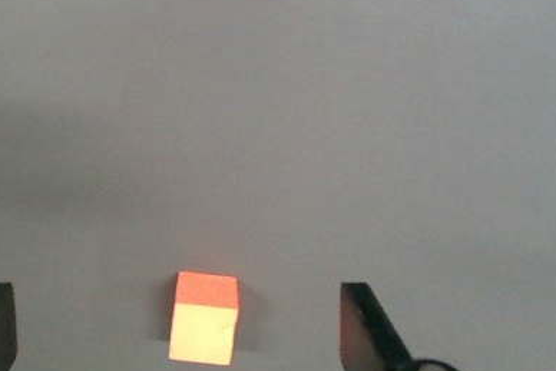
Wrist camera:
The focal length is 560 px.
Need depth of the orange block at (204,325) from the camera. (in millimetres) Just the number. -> 535
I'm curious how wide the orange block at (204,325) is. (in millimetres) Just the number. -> 59
